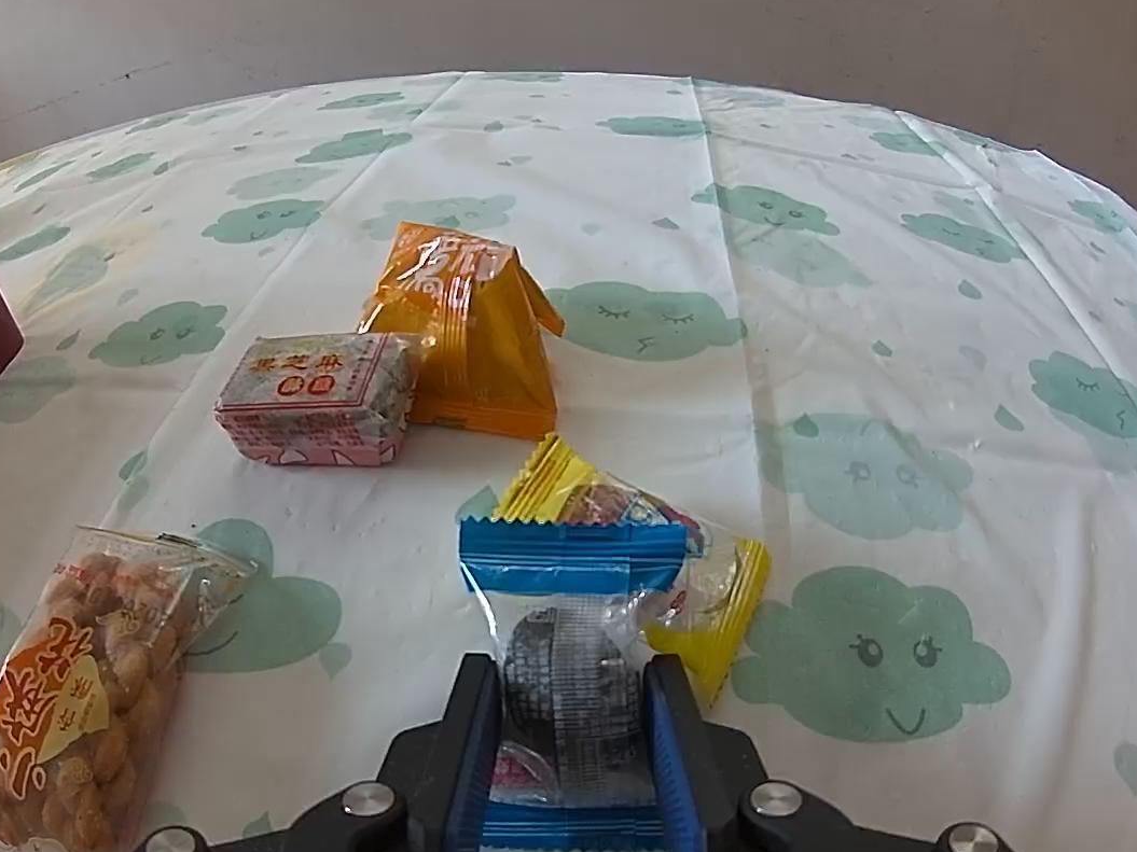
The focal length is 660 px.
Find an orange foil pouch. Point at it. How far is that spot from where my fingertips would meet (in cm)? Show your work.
Where the fingertips would meet: at (570, 680), depth ≈ 12.9 cm
Orange foil pouch: at (455, 290), depth ≈ 17.1 cm
Forward = object depth − fingertip depth = 17.1 − 12.9 = 4.2 cm
Right of the fingertips ≈ -3.1 cm
Down from the fingertips ≈ -9.2 cm
Straight-line distance = √(forward² + right² + down²) = √(4.2² + (-3.1)² + (-9.2)²) = 10.6 cm
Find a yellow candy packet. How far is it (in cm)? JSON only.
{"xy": [724, 577], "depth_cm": 14.2}
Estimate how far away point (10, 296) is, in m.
0.262
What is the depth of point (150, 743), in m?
0.113
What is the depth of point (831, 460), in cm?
17.1
